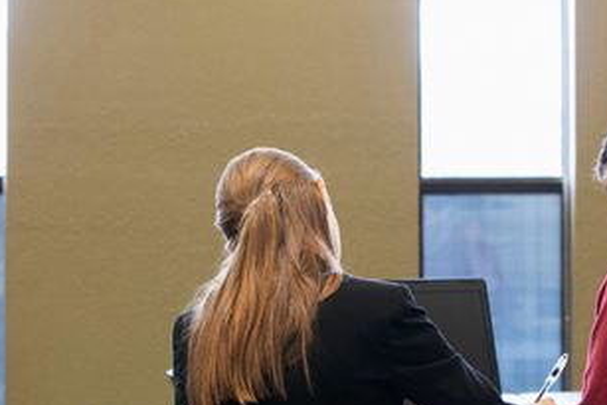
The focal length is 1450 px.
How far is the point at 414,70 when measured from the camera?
15.8ft

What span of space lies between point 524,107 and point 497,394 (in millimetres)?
2616

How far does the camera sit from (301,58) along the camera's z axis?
4.80 m

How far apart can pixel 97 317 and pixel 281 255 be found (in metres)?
2.47

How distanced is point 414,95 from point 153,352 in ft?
3.98

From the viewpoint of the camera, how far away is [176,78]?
480cm

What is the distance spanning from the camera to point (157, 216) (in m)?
4.78

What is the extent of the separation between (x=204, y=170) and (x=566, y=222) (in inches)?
49.7

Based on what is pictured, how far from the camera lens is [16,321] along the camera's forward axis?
4.74m

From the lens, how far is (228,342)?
7.72ft

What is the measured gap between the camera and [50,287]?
474 centimetres

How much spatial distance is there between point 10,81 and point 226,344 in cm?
264

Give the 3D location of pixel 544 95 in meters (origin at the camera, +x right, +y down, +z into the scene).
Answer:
(0.84, -0.37, 5.04)

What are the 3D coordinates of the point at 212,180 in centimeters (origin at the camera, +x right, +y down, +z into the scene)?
(-30, -7, 480)

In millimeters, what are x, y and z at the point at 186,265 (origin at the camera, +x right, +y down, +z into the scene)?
(-385, 209, 4790)

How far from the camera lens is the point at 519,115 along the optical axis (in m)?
5.03

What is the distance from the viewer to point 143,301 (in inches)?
188

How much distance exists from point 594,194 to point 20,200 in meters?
1.90
